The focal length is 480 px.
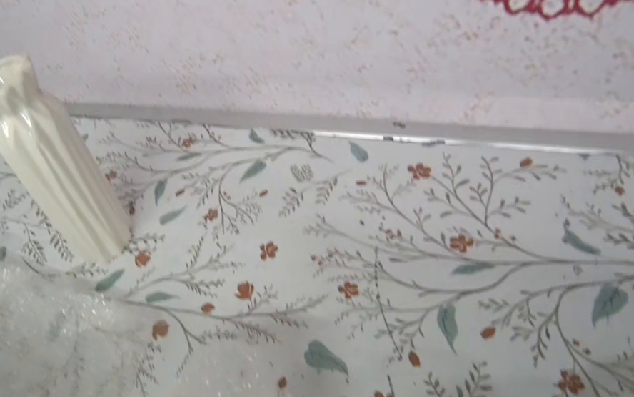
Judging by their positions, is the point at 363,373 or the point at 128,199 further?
the point at 128,199

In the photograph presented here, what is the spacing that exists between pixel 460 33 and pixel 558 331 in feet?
0.797

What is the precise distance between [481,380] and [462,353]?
1.8 centimetres

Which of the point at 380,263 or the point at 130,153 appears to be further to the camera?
the point at 130,153

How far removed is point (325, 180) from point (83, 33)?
34.7cm

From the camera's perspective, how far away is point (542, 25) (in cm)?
44.4

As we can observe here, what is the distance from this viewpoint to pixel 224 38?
50.8 cm

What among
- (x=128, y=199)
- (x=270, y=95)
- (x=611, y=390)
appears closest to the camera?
(x=611, y=390)

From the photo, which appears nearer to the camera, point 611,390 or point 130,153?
point 611,390

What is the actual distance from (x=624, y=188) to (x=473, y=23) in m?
0.166

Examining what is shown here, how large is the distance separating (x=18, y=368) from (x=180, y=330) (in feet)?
0.473

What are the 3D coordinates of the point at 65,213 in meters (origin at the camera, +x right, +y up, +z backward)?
(-0.210, -0.011, -0.365)

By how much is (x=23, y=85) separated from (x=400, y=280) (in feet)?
1.000

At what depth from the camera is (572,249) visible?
0.388 metres

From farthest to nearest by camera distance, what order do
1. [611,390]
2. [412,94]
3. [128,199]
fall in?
1. [412,94]
2. [128,199]
3. [611,390]

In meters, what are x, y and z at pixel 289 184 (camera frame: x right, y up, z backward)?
(-0.030, 0.013, -0.457)

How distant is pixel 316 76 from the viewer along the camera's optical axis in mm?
518

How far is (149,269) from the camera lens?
411 mm

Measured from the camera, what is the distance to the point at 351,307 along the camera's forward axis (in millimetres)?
370

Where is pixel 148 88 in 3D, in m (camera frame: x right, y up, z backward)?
(-0.216, 0.132, -0.580)

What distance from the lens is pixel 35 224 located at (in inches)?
18.13

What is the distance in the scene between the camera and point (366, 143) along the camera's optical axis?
479 mm

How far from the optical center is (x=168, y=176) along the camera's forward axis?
0.482 metres
